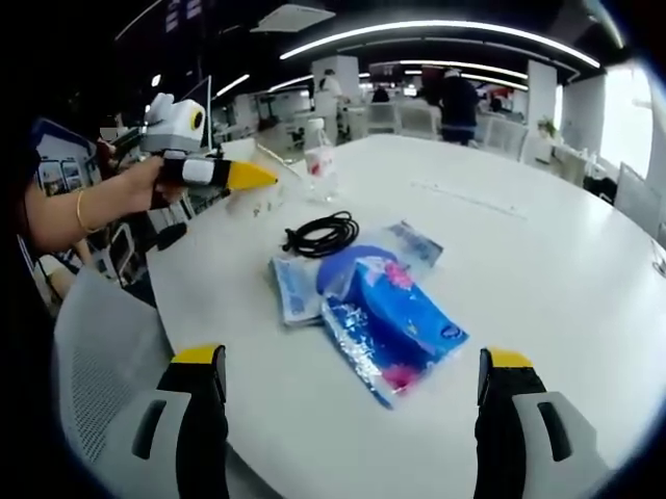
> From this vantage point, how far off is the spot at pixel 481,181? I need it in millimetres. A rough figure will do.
roughly 505 mm
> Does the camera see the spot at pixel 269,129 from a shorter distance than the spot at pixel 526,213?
no
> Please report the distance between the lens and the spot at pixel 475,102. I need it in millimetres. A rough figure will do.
roughly 1563 mm
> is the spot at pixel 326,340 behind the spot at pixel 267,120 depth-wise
no
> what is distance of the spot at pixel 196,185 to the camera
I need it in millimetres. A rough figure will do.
roughly 176 mm
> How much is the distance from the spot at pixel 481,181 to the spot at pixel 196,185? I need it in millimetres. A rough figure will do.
roughly 632 mm
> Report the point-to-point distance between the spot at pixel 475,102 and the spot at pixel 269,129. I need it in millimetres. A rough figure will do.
roughly 4270 mm
